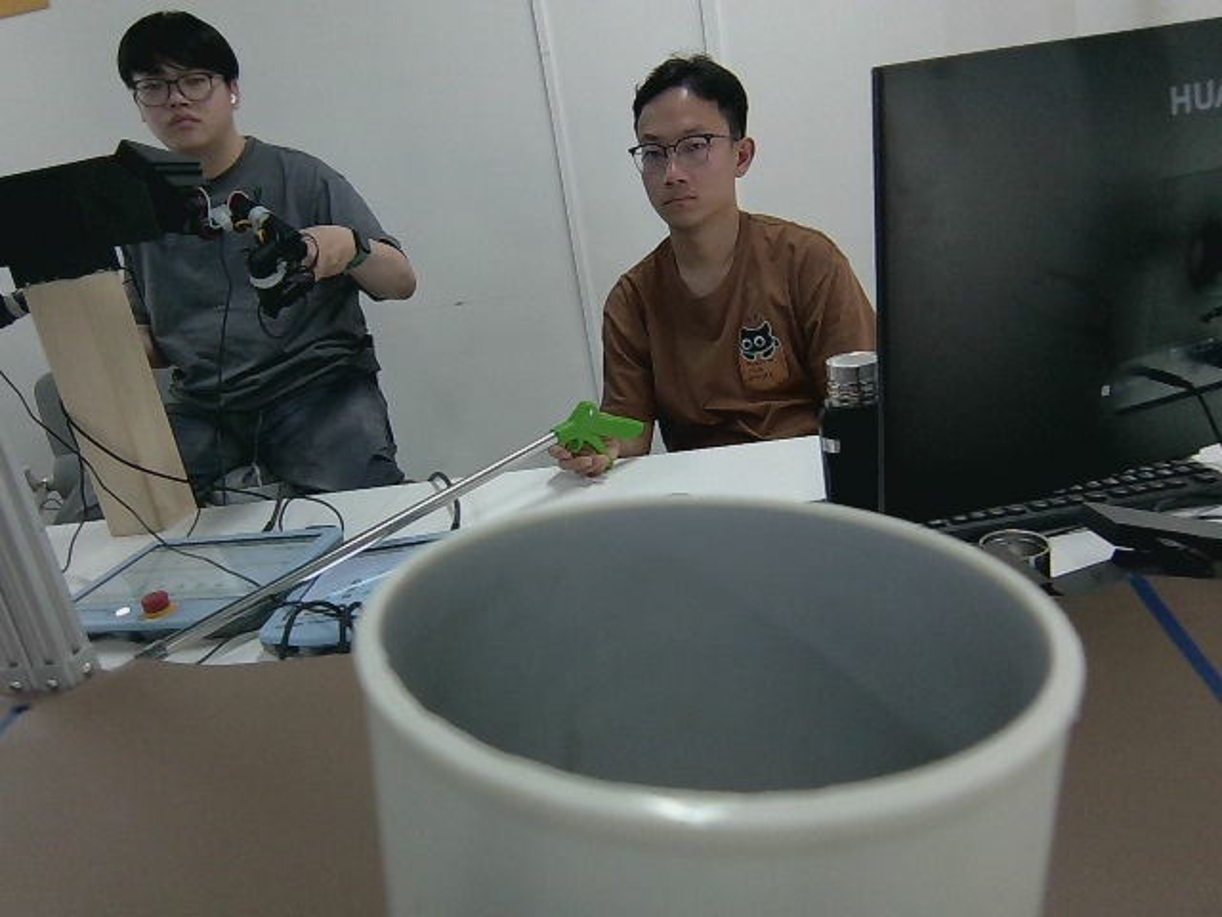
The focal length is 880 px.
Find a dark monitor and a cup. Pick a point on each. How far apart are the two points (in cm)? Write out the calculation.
Dark monitor: at (1051, 172), depth ≈ 58.0 cm
Cup: at (663, 705), depth ≈ 14.6 cm
Gap in the image plane ≈ 36.1 cm
Depth gap = 58.0 − 14.6 = 43.4 cm
Total distance = √(gap in the image plane² + depth gap²) = √(36.1² + 43.4²) = 56.5 cm
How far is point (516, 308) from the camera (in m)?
2.501
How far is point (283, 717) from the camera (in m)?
0.604
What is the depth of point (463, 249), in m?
2.458
